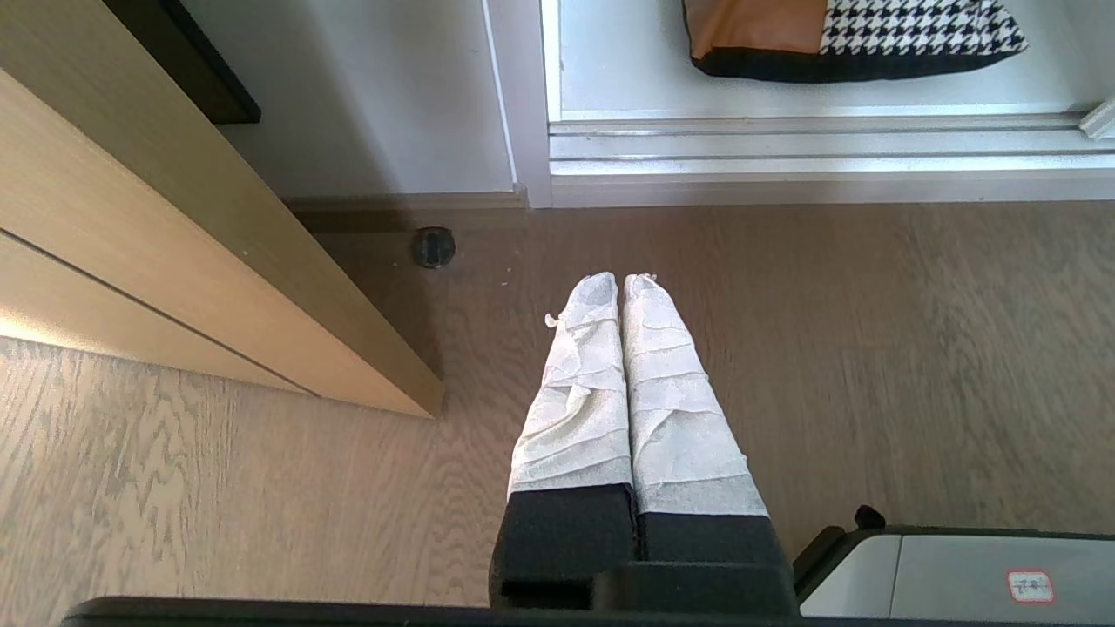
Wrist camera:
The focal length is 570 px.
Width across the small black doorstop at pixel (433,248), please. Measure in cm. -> About 6.3 cm across.
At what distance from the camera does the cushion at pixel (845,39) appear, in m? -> 0.720 m or so.
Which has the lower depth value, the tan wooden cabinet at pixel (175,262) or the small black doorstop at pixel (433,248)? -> The tan wooden cabinet is closer to the camera.
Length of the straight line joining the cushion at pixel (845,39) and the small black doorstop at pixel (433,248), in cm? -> Estimated: 61.0 cm.
